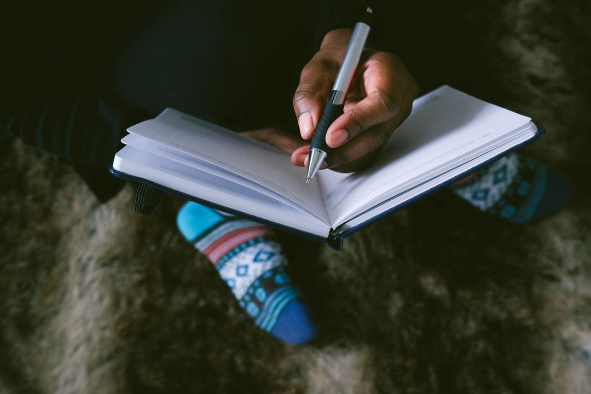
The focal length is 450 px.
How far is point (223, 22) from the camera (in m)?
0.38
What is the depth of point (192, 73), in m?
0.39
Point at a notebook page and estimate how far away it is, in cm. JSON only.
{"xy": [214, 190], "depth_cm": 26.0}
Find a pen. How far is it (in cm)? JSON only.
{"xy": [337, 94], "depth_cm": 28.1}
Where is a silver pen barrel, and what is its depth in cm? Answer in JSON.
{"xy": [349, 62], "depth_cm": 29.3}
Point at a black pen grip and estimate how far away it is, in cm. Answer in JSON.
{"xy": [325, 125], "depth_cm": 27.4}
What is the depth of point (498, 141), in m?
0.26
